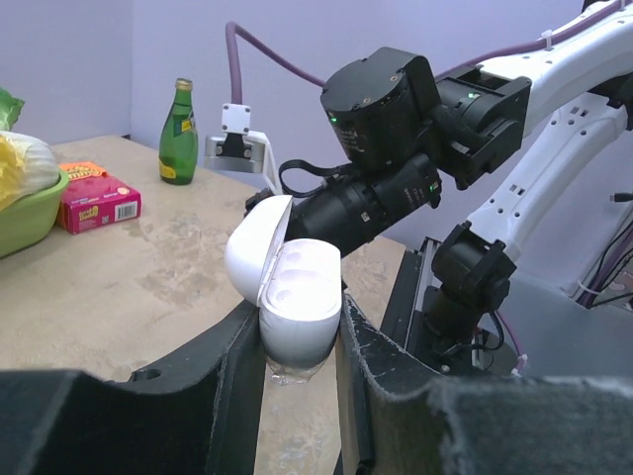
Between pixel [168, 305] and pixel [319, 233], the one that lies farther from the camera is pixel [168, 305].
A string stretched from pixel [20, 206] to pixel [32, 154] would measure 5.9 centimeters.
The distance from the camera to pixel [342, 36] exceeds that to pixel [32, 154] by 25.7 centimeters.
